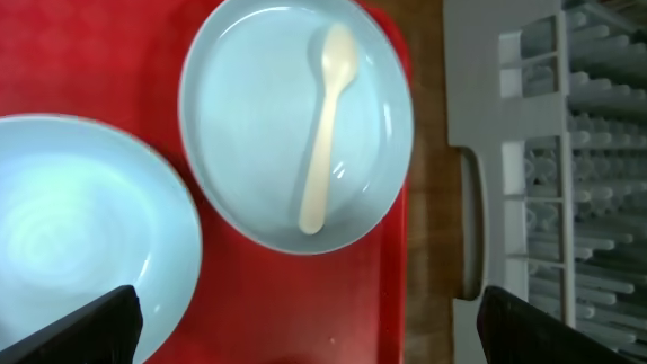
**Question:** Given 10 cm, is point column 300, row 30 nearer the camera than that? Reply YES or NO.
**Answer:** NO

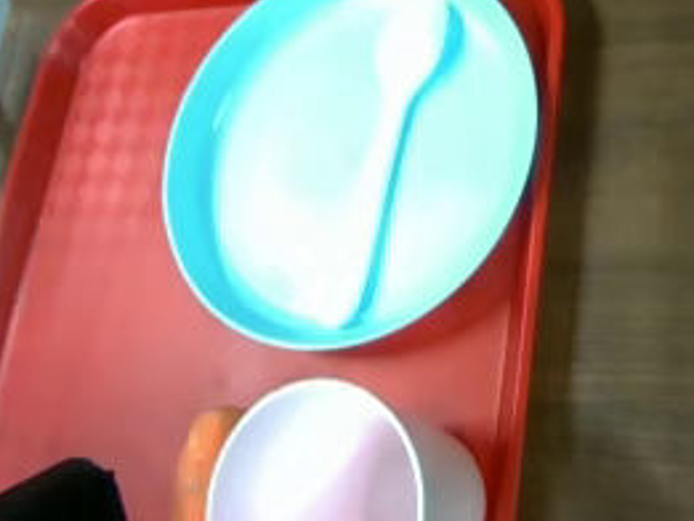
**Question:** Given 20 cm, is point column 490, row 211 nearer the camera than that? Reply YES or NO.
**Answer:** NO

